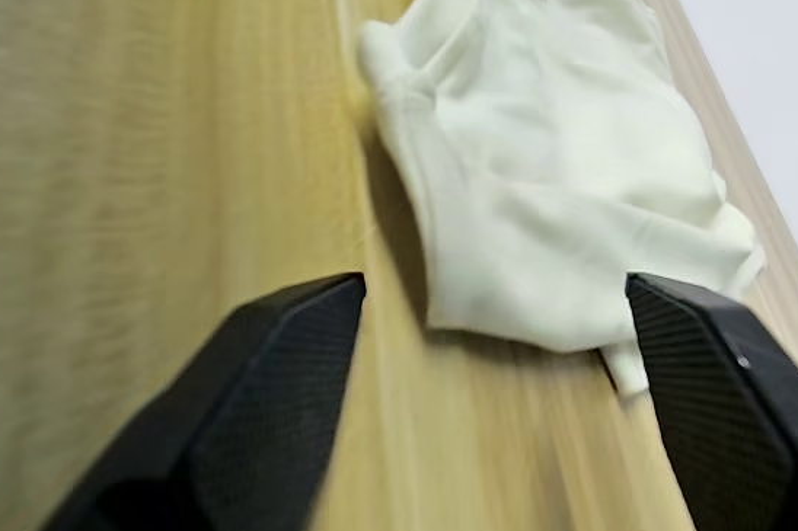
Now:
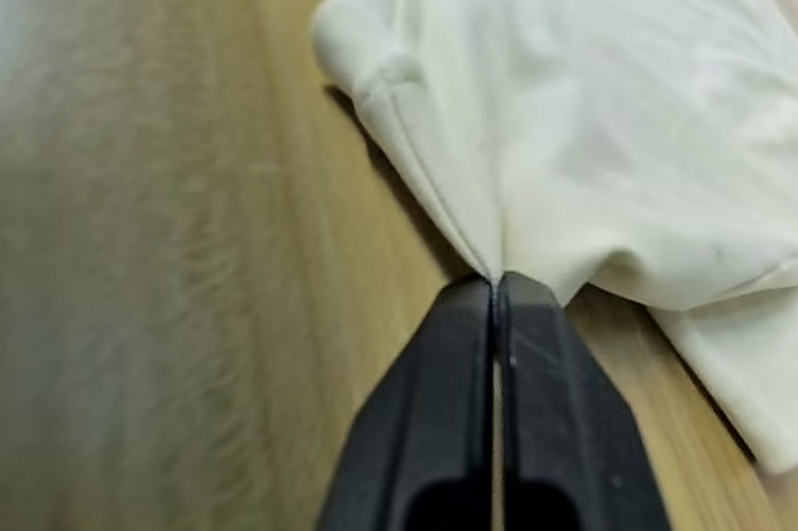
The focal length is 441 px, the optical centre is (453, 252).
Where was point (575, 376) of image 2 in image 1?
on the gripper
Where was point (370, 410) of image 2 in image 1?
on the gripper
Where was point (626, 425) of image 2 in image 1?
on the gripper
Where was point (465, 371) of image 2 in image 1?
on the gripper
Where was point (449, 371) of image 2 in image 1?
on the gripper
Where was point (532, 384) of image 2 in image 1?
on the gripper
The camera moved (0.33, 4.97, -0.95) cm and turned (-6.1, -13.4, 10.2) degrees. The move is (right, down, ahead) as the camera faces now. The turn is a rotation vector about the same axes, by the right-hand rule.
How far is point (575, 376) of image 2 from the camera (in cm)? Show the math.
Same point in image 1: it moves with the camera, so can't triangulate
Depth: about 6.2 cm
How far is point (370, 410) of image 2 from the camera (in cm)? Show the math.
Same point in image 1: it moves with the camera, so can't triangulate
Depth: about 6.1 cm
